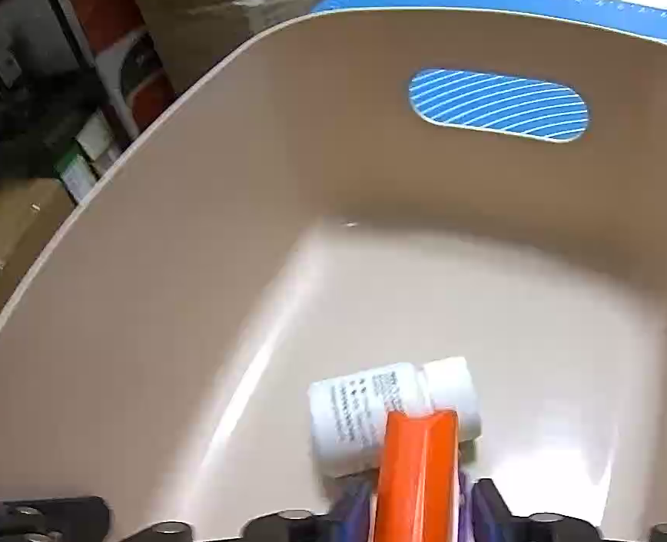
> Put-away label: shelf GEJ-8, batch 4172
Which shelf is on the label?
Shelf GEJ-8
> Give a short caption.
Gripper reaching for a white bottle
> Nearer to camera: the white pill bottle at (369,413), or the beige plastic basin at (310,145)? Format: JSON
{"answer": "white pill bottle"}
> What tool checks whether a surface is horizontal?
A spirit level
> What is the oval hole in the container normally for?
It is a handhold for lifting and carrying the container.
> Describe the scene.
A white bottle with printed text on its label lies on its side in a beige plastic container with an oval handle hole. An orange gripper finger reaches in from the bottom of the view, partly covering the bottle. Cardboard boxes and other clutter are visible outside the container, along with a blue surface with white lines.
